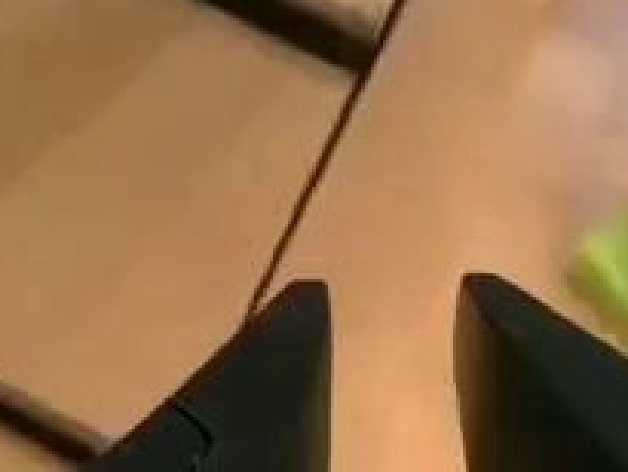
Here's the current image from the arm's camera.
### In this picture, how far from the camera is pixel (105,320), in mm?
290

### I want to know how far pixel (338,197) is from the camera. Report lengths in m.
0.372

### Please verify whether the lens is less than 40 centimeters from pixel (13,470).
Yes.

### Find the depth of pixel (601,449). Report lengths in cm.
7.0

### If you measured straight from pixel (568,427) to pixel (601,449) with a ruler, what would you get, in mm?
5

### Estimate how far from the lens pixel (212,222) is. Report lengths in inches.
13.2

